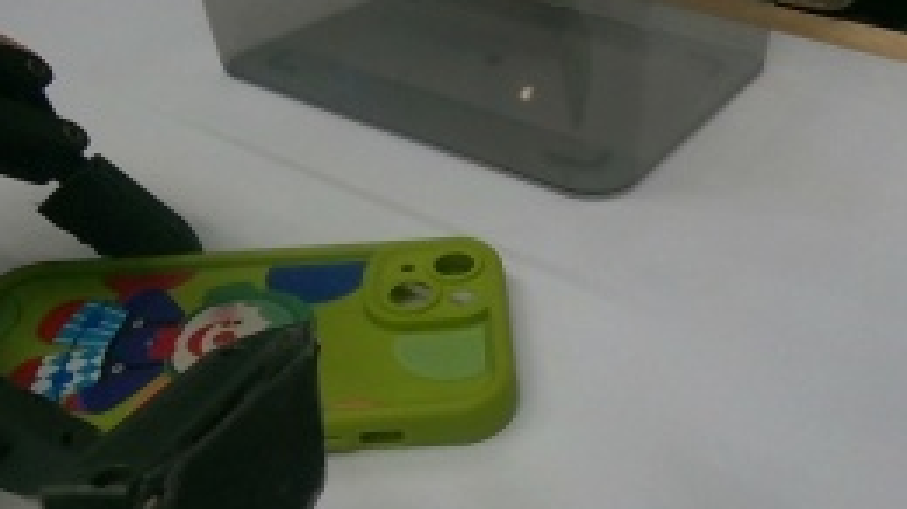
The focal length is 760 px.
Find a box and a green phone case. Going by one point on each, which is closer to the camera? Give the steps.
Box: pixel (486, 26), depth ≈ 25.9 cm
Green phone case: pixel (88, 329), depth ≈ 20.9 cm
Comparison: 20.9 < 25.9
Answer: green phone case
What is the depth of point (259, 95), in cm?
34.4
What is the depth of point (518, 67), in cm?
26.1
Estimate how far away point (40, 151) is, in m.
0.206
